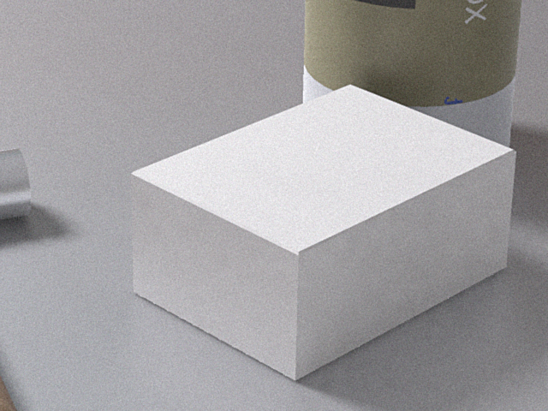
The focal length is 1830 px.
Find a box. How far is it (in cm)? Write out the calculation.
Position in the image: (320, 226)
Opposite edges: (151, 301), (515, 154)
Size in pixels = sqrt((515 - 151)^2 + (301 - 154)^2) = 393 px
True size: about 14.2 cm
Distance from the camera = focal length * true size / size in pixels = 1830 * 14.2 / 393 = 66.1 cm
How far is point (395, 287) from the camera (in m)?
0.64
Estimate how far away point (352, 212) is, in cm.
62.1
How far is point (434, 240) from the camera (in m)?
0.65
